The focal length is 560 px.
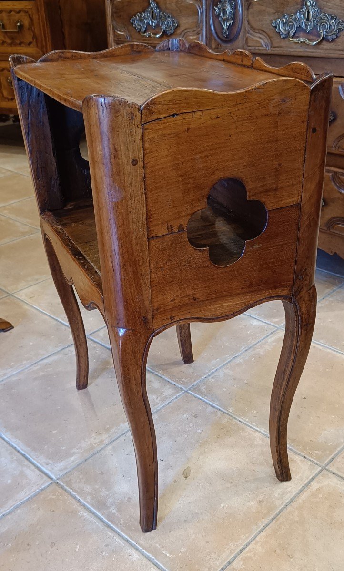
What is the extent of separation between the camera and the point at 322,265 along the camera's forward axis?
89.4 inches

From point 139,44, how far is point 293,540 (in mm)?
1162

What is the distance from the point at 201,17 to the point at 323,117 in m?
1.32

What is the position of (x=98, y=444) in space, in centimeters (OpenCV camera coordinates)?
(-18, 40, 140)

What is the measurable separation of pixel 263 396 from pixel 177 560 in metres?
0.55

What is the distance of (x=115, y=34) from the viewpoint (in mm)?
2400

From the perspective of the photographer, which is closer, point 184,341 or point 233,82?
point 233,82

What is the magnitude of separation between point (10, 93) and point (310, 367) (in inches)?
118

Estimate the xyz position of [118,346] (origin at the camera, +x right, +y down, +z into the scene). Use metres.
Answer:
(-0.09, 0.10, 0.94)

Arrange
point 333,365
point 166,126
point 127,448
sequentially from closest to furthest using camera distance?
point 166,126
point 127,448
point 333,365

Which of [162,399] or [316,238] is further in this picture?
[162,399]

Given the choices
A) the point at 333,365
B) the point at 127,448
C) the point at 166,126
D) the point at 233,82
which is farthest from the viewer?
the point at 333,365

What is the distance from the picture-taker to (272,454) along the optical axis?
1.26 metres

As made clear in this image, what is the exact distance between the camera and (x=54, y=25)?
3.41 metres

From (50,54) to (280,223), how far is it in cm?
66

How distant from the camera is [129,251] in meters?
0.86

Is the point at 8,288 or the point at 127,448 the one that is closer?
the point at 127,448

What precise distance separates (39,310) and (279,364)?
3.63ft

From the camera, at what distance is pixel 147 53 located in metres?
1.32

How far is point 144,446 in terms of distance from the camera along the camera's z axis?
107 cm

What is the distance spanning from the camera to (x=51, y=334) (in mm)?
1878

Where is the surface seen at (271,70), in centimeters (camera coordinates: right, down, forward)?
(19, -40, 104)

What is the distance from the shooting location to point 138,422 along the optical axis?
103cm
